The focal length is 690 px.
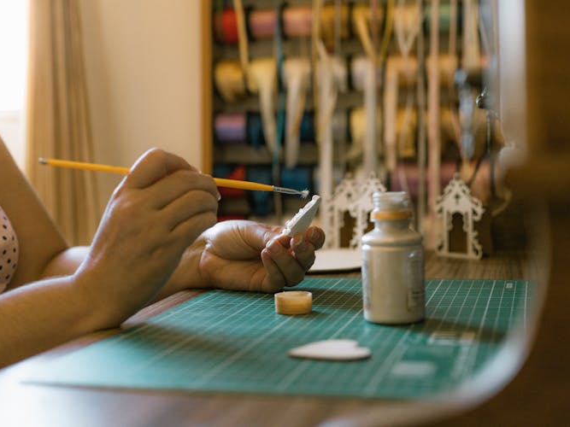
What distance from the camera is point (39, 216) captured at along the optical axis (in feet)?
4.25

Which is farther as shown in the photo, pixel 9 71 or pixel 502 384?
pixel 9 71

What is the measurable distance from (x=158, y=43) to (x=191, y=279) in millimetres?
2016

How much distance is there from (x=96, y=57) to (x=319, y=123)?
110cm

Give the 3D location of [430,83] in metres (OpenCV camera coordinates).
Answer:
(0.50, -0.45, 2.37)

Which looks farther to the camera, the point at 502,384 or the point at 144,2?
the point at 144,2

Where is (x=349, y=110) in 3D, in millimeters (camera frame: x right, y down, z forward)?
(231, -372, 2494)

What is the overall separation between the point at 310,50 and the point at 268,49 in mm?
179

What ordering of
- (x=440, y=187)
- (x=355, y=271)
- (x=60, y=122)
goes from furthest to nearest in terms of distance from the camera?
(x=60, y=122) → (x=440, y=187) → (x=355, y=271)

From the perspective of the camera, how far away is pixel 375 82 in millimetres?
2441

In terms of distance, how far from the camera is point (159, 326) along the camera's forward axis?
807 mm

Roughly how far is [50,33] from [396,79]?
1384 mm

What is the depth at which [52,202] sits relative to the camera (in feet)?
8.86

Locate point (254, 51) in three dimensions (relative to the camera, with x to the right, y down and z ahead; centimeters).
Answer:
(-12, -63, 270)

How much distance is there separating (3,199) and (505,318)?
91 centimetres

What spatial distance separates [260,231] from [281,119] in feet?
4.95

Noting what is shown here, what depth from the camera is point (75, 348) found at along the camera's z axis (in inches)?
27.5

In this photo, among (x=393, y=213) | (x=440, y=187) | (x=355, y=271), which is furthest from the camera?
(x=440, y=187)

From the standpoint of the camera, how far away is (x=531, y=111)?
35 cm

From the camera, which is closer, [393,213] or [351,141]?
[393,213]

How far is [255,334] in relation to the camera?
2.48ft

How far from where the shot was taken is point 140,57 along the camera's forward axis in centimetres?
294

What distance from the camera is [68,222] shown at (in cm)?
275
